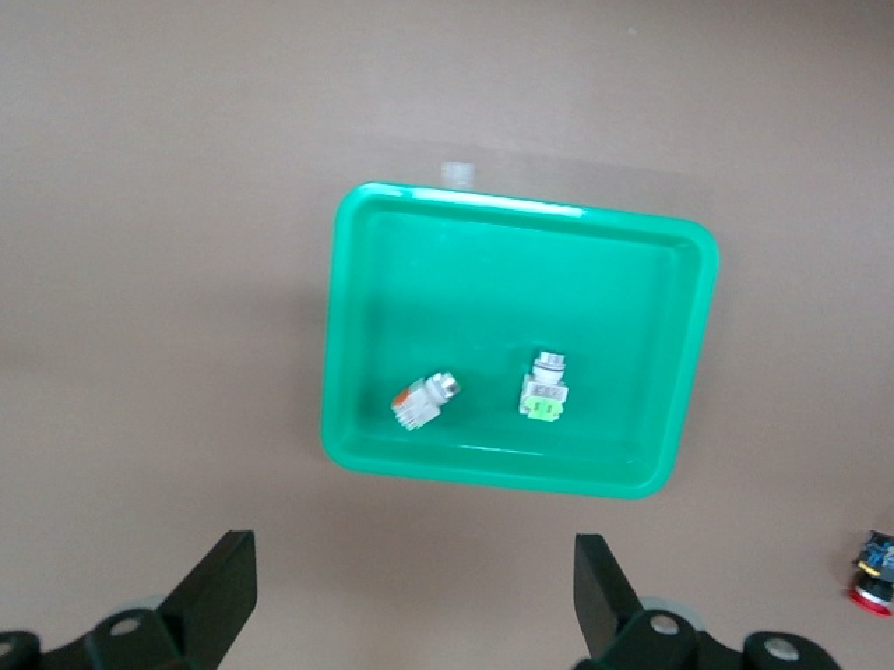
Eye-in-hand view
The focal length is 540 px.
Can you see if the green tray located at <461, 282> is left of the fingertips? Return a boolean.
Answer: false
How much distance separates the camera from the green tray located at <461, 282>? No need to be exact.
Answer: approx. 19 in
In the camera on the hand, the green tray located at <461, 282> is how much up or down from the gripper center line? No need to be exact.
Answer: 3 in up
